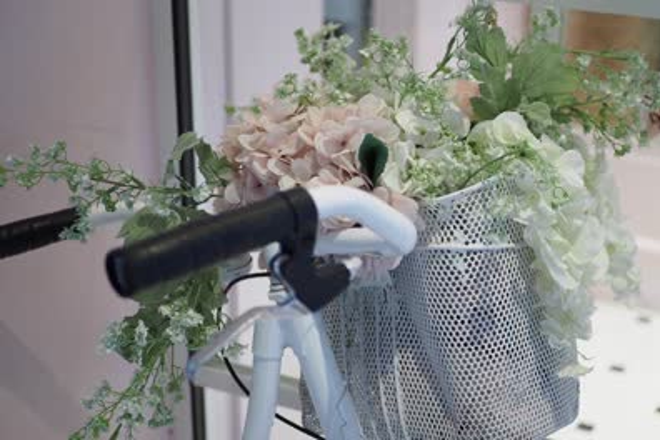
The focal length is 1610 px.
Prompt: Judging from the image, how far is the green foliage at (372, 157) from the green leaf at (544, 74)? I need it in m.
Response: around 0.156 m

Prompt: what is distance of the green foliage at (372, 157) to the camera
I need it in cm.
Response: around 107.2 cm

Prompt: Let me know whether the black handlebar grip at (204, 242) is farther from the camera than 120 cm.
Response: no

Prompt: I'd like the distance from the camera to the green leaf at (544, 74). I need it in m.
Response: around 1.147 m

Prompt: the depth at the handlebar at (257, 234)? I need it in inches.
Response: around 36.8 in

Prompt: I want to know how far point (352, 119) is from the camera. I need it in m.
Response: around 1.085 m

